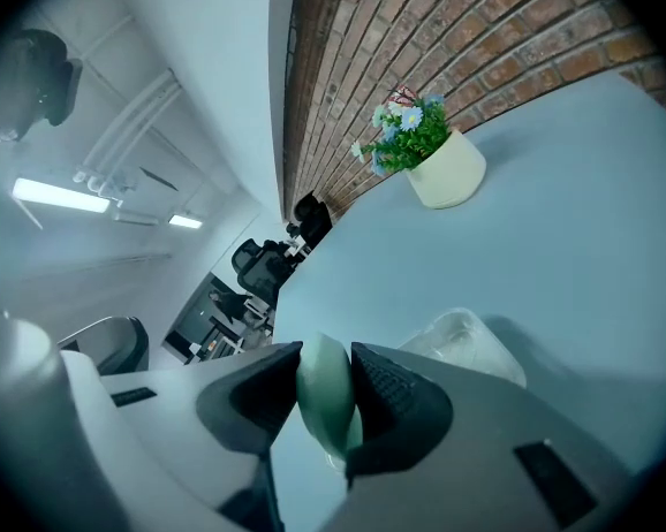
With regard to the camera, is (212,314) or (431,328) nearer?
(431,328)

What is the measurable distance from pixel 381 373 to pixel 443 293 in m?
0.121

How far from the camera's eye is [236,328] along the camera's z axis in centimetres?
440.7

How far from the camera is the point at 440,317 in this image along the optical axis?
109mm

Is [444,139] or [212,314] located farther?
[212,314]

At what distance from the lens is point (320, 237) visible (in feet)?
5.067

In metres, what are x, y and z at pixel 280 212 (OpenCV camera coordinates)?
(-1.039, -1.059, 3.264)

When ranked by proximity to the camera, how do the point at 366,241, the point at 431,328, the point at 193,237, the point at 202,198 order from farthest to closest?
1. the point at 193,237
2. the point at 202,198
3. the point at 366,241
4. the point at 431,328

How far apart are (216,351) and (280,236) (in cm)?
317.5

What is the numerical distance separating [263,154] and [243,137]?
0.236 metres

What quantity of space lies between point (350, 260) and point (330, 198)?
4.055ft

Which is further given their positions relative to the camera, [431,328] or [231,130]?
[231,130]

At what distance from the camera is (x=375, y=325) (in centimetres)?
20.2

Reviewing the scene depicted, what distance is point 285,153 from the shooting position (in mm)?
1277

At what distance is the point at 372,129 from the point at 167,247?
5321mm

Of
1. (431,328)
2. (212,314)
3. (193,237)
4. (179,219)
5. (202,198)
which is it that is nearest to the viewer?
(431,328)

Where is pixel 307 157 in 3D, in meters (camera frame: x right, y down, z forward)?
(-0.186, -0.788, 1.119)

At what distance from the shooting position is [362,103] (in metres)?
0.493

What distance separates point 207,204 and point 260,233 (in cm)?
151.5

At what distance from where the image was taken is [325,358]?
0.090m

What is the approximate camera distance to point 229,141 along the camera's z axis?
1428mm

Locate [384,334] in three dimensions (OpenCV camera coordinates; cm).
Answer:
(5.5, 7.4, 17.9)

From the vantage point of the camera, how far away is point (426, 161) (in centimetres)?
20.0
